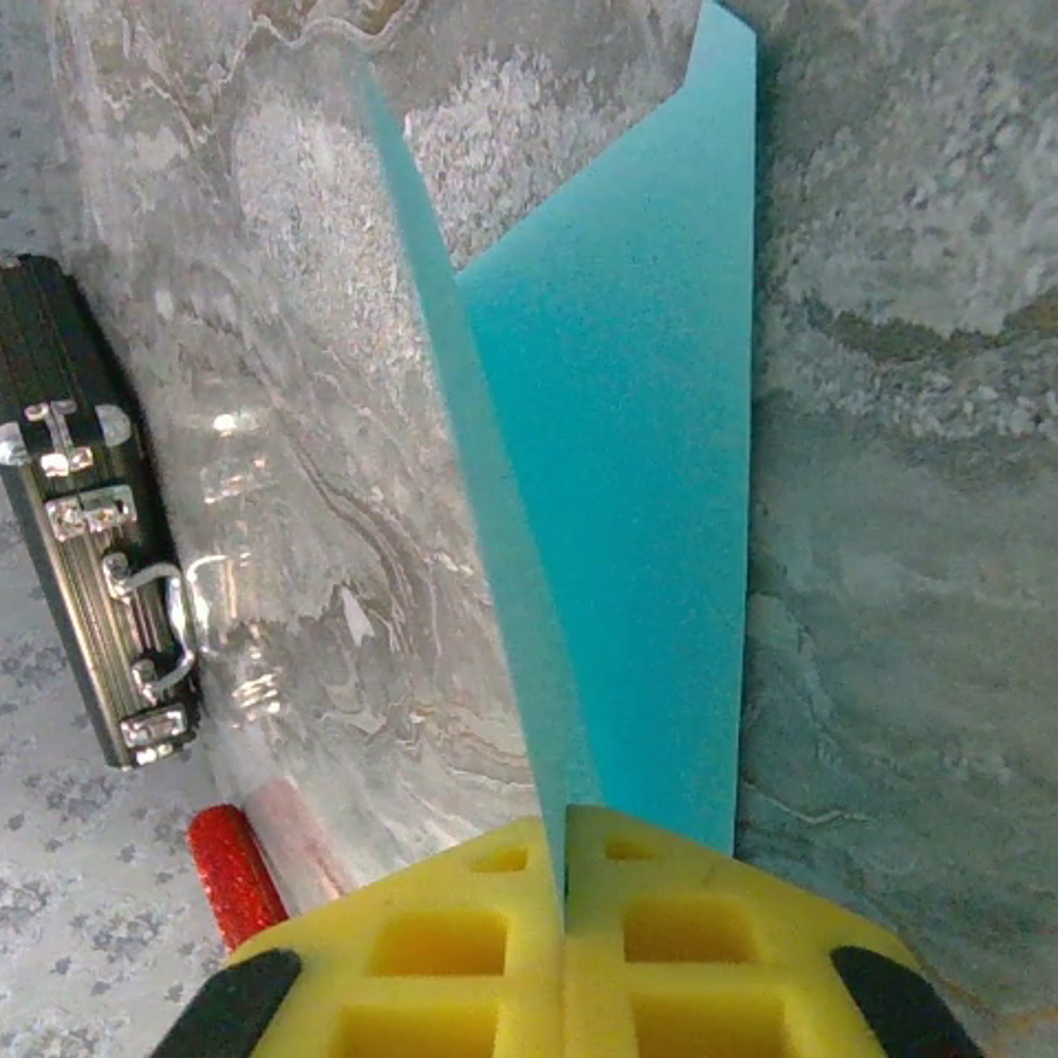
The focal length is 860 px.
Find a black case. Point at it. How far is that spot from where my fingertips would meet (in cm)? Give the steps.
Where the fingertips would meet: pixel (566, 855), depth ≈ 9.3 cm
Black case: pixel (60, 413), depth ≈ 43.2 cm
Ahead = object depth - fingertip depth = 43.2 - 9.3 = 33.9 cm
Right of the fingertips ≈ -25.2 cm
Down from the fingertips ≈ -9.4 cm
Total distance = √(ahead² + right² + down²) = √(33.9² + (-25.2)² + (-9.4)²) = 43.3 cm
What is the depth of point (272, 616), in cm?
34.4
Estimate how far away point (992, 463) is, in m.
0.078
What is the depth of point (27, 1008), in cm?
62.5
